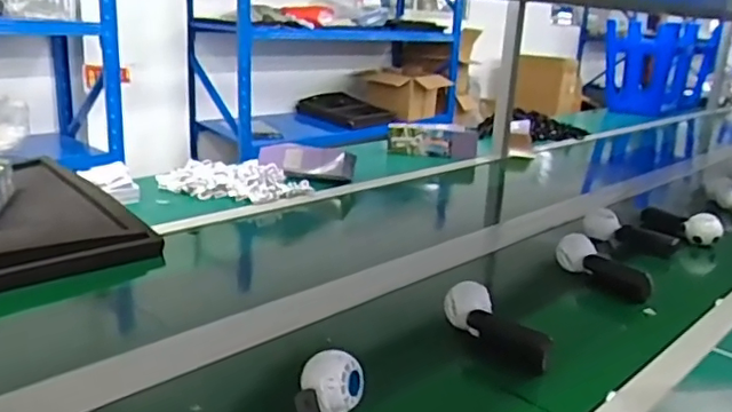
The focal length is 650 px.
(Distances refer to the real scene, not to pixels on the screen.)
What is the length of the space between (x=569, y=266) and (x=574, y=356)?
0.567ft

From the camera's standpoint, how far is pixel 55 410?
25.12 inches

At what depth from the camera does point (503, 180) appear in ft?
6.78

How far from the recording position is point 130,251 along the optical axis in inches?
42.60

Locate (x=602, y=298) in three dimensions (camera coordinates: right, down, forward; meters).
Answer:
(0.384, 0.150, 1.059)

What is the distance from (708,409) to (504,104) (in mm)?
1339

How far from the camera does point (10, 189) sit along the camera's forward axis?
3.752 feet

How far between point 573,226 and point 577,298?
0.902 feet

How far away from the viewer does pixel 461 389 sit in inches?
33.00

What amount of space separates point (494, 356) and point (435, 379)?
0.331 ft

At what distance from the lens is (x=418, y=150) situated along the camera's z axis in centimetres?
195.2

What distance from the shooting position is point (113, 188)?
4.360 feet

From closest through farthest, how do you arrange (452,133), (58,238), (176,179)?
(58,238), (176,179), (452,133)

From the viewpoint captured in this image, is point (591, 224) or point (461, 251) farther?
point (461, 251)

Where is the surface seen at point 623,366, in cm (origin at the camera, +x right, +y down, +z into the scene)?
(42.6, 26.6, 107.6)

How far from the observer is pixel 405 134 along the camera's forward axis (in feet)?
6.42

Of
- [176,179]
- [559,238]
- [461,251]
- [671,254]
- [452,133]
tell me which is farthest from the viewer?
[452,133]

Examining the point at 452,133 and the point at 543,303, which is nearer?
the point at 543,303

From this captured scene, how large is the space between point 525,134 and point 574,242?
1064 mm

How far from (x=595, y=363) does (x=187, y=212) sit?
2.778 ft

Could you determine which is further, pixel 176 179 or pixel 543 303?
pixel 176 179

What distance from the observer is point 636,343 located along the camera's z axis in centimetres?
104.0

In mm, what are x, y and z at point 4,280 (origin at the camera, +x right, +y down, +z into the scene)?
(-546, 113, 980)
